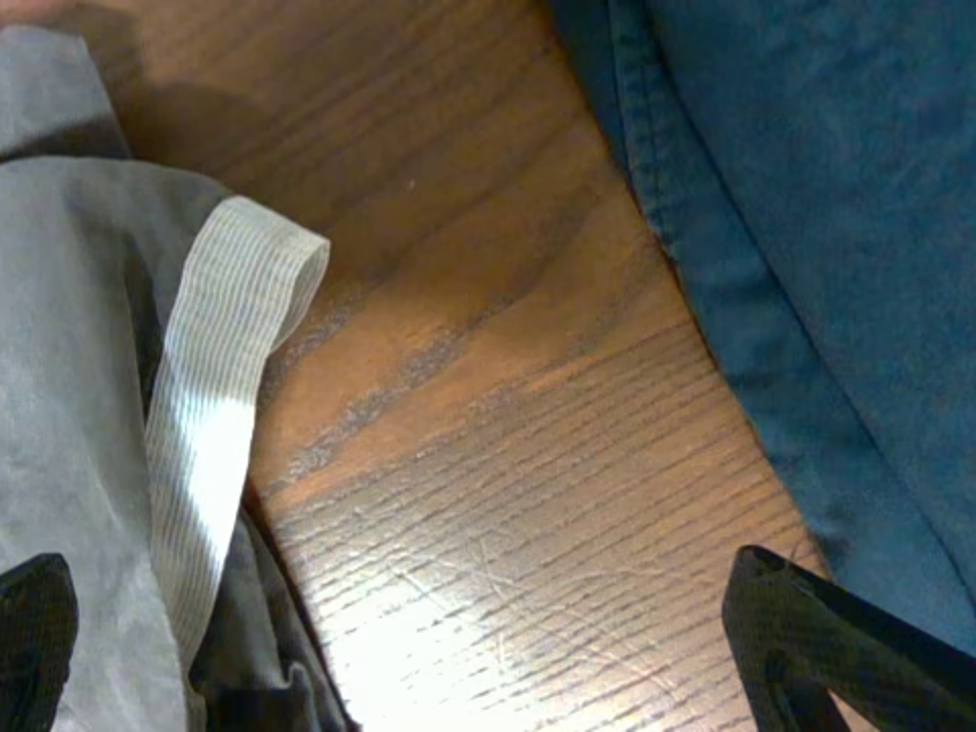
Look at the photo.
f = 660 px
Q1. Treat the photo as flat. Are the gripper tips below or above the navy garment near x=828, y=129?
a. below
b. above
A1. a

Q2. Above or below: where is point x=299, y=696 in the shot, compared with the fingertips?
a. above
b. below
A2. b

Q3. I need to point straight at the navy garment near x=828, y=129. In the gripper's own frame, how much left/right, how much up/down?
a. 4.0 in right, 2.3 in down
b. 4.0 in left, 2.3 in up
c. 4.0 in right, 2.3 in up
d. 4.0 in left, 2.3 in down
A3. c

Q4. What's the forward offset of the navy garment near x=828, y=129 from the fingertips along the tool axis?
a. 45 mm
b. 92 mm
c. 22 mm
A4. b

